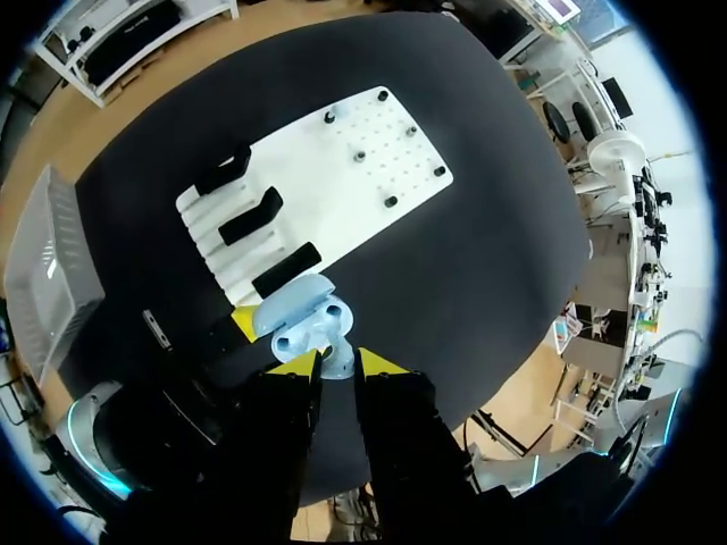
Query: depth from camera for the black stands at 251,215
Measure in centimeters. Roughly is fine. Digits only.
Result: 21
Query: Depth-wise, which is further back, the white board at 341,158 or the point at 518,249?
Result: point at 518,249
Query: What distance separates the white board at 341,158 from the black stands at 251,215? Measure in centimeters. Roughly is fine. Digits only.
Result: 11
